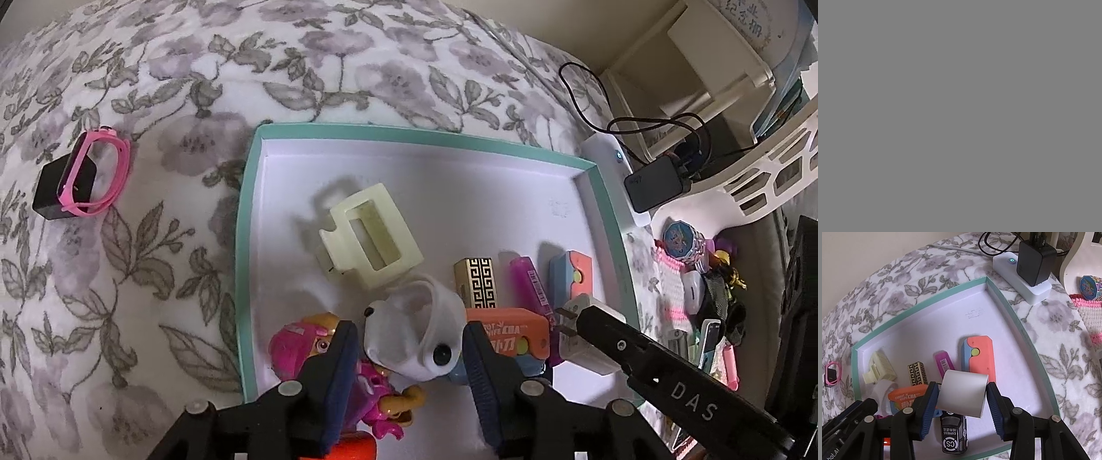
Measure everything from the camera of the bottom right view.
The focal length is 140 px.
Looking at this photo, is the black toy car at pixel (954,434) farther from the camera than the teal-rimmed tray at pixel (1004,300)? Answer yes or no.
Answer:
no
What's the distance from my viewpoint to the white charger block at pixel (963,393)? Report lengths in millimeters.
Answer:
118 millimeters
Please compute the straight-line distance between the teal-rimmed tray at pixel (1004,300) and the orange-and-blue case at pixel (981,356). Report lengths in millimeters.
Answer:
87 millimeters
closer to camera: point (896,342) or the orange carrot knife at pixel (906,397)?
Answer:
the orange carrot knife at pixel (906,397)
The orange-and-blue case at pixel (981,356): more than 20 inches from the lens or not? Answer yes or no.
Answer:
no
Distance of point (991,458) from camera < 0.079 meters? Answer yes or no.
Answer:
no
